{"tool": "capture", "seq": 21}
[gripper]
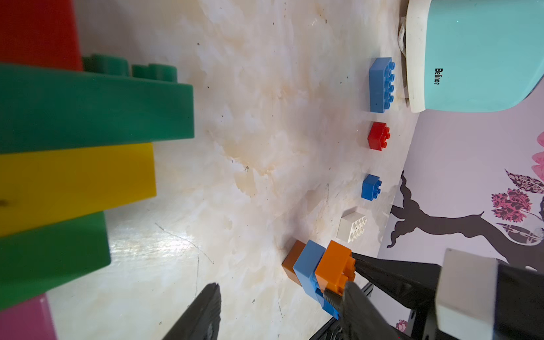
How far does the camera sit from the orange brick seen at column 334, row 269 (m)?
approx. 0.183 m
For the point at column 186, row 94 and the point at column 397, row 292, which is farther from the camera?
the point at column 397, row 292
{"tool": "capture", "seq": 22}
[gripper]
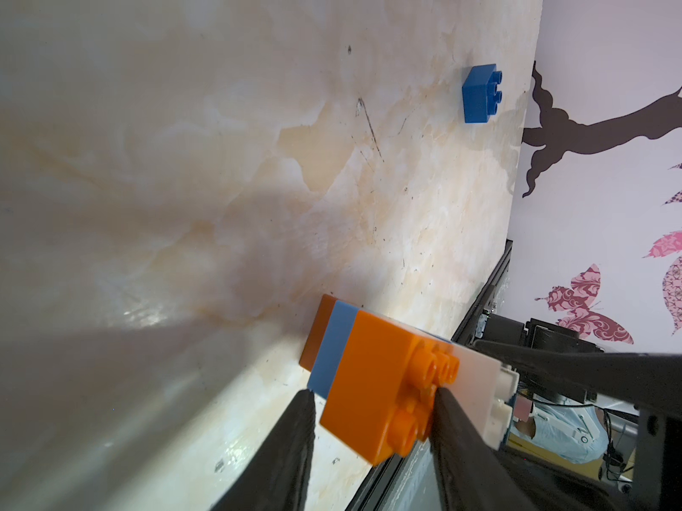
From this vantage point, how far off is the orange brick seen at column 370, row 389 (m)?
approx. 0.074 m
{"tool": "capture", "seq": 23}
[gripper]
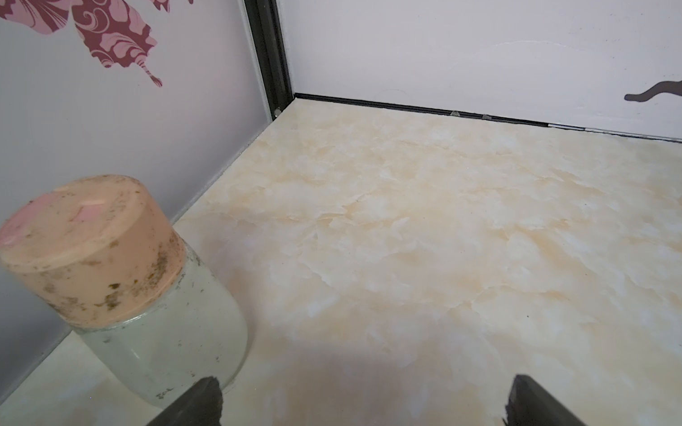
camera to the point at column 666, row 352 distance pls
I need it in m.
approx. 0.164 m
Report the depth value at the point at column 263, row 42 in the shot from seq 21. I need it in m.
approx. 0.141 m
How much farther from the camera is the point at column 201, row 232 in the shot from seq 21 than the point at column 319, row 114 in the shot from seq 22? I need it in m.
0.030 m
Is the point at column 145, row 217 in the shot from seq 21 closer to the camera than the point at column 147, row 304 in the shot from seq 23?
yes
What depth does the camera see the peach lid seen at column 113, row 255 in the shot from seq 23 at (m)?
approx. 0.115 m
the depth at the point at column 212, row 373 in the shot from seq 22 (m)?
approx. 0.095 m
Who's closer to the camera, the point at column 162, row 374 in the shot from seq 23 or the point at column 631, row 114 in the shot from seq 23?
the point at column 162, row 374 in the shot from seq 23
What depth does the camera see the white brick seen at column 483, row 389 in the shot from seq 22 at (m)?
approx. 0.099 m
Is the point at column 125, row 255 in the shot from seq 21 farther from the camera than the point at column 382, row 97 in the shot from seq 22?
no
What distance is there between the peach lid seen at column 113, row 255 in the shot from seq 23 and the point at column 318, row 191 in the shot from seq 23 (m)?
approx. 0.184 m
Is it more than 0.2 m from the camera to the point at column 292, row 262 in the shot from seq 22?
no
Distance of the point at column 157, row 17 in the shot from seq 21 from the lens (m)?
approx. 0.094 m
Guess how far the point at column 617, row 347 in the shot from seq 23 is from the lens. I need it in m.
approx. 0.168 m
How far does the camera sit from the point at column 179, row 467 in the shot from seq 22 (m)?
approx. 0.093 m
